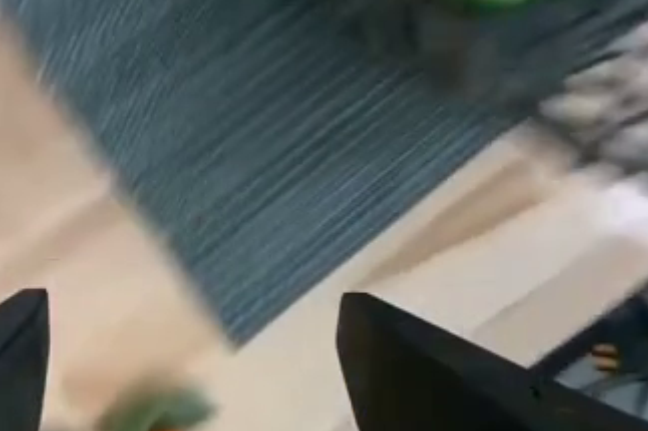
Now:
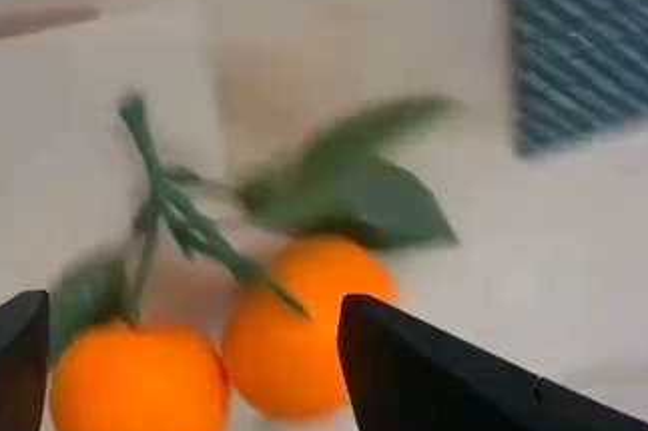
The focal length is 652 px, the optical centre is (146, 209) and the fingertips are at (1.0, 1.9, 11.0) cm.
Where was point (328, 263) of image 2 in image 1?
out of view
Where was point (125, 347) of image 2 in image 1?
out of view
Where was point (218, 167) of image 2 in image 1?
[75, 422]
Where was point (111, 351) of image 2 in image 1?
out of view
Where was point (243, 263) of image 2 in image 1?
out of view
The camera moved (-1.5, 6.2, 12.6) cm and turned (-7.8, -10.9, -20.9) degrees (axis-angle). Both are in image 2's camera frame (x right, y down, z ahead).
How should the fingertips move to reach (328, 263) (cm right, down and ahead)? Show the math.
In image 1: out of view, so can't triangulate
Depth by eye: about 15.4 cm
Right of the camera = (x - centre x) * depth / focal length = (328 - 146) * 15.4 / 652 = 4.3 cm
Down from the camera = (y - centre y) * depth / focal length = (263 - 209) * 15.4 / 652 = 1.3 cm
Offset = (right, down, depth) - fingertips = (4.3, 1.3, 15.4) - (1.0, 1.9, 11.0) = (3.3, -0.6, 4.4) cm
Between the fingers? no
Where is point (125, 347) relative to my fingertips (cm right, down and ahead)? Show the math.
In image 1: out of view, so can't triangulate
Depth by eye: about 15.3 cm
Right of the camera = (x - centre x) * depth / focal length = (125 - 146) * 15.3 / 652 = -0.5 cm
Down from the camera = (y - centre y) * depth / focal length = (347 - 209) * 15.3 / 652 = 3.2 cm
Offset = (right, down, depth) - fingertips = (-0.5, 3.2, 15.3) - (1.0, 1.9, 11.0) = (-1.5, 1.3, 4.3) cm
Between the fingers? no
